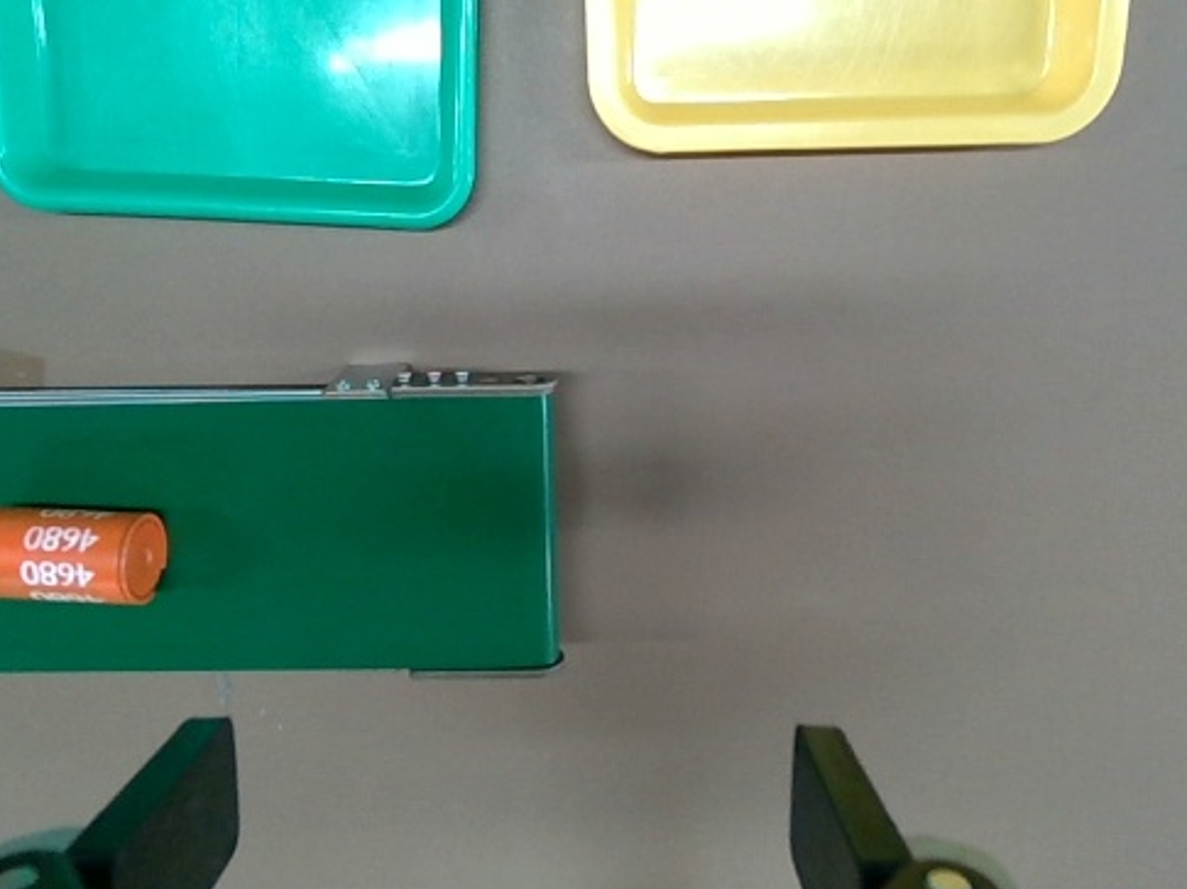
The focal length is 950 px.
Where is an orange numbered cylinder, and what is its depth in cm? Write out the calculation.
Pixel: (50, 557)
Edge pixels: (64, 602), (67, 509)
Size in pixels = sqrt((67 - 64)^2 + (602 - 509)^2) = 93 px
Real size: about 4.6 cm
Distance from the camera = focal length * real size / size in pixels = 950 * 4.6 / 93 = 47.0 cm
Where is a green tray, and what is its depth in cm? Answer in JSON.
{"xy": [223, 1], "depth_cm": 48.7}
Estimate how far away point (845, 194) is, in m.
0.508
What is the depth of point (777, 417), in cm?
53.9
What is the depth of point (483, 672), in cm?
50.5
